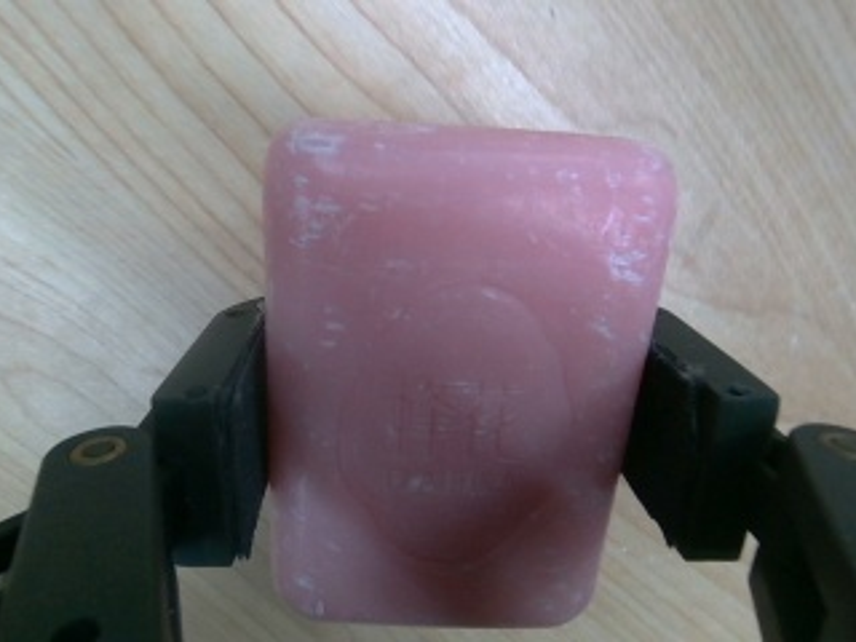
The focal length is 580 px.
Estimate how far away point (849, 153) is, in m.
0.113
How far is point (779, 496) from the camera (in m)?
0.068
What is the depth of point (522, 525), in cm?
8.1
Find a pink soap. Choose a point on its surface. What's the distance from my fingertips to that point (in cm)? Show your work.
Where the fingertips would meet: at (451, 365), depth ≈ 11.2 cm
Pink soap: at (466, 242), depth ≈ 6.7 cm
Forward = object depth - fingertip depth = 6.7 - 11.2 = -4.5 cm
Right of the fingertips ≈ -0.2 cm
Down from the fingertips ≈ -1.8 cm
Distance = sqrt(forward^2 + right^2 + down^2) = sqrt((-4.5)^2 + (-0.2)^2 + (-1.8)^2) = 4.9 cm
